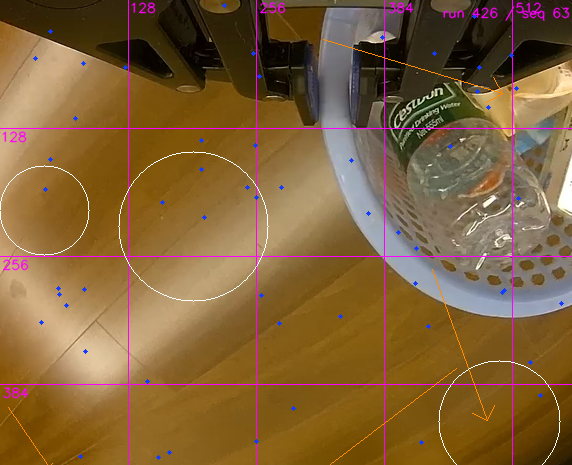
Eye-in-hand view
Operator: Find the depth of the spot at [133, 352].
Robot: 0.431 m.
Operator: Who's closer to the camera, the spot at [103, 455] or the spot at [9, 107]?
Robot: The spot at [9, 107].
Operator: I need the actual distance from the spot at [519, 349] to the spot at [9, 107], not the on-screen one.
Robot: 0.655 m.
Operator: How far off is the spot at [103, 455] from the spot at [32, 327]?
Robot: 0.255 m.
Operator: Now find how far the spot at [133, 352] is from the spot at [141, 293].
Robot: 0.088 m.
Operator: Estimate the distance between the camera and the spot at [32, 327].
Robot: 0.441 m.
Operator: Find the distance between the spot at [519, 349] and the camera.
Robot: 0.394 m.
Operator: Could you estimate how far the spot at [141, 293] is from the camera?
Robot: 0.402 m.
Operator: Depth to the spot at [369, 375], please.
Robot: 0.415 m.
